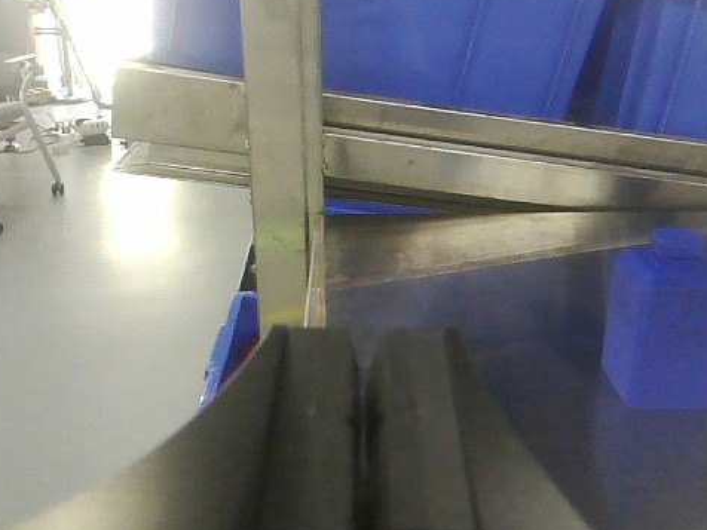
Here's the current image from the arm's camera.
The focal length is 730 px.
3D dist pixel x=297, y=216 to pixel x=528, y=518: 581 millimeters.
3D dist pixel x=626, y=132 to pixel x=694, y=6: 129 millimeters.
3D dist pixel x=480, y=520 to pixel x=486, y=218: 588 millimeters.
pixel x=480, y=520 depth value: 73 millimeters.
depth reading for pixel x=486, y=218: 648 millimeters.
